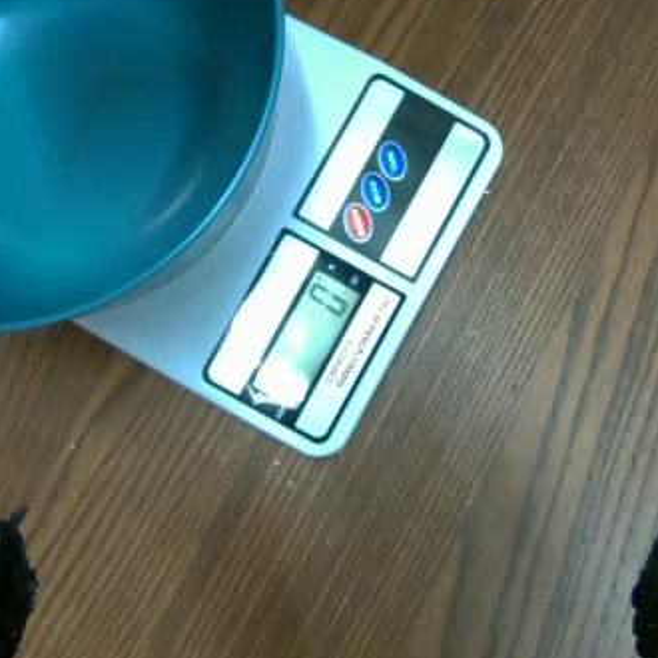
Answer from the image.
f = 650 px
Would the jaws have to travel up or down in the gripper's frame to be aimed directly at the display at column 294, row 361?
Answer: Go down.
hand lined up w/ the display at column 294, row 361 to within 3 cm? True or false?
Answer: False
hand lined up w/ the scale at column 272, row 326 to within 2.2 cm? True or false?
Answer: False
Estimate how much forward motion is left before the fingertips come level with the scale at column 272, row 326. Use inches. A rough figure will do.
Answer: The scale at column 272, row 326: 6 in.
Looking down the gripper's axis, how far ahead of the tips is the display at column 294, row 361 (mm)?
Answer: The display at column 294, row 361: 152 mm.
